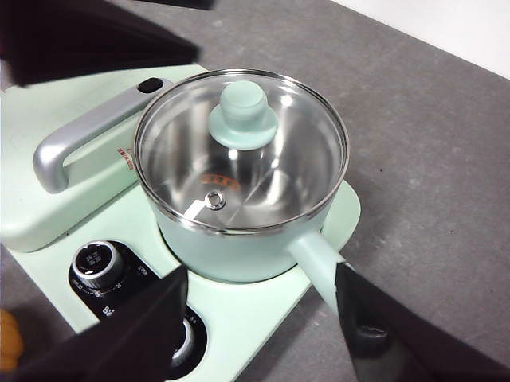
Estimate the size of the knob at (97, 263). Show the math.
Real span: about 3.7 cm
Opposite edges: (81, 247), (115, 281)
Apparent span = sqrt((115 - 81)^2 + (281 - 247)^2) = 48 px
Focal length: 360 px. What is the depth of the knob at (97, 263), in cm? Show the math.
Depth = focal length * real span / apparent span = 360 * 3.7 / 48 = 27.8 cm
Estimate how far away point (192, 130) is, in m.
0.315
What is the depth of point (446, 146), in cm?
47.3
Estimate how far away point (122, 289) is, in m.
0.286
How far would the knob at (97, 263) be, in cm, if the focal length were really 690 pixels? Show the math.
Depth = focal length * real span / apparent span = 690 * 3.7 / 48 = 53.2 cm
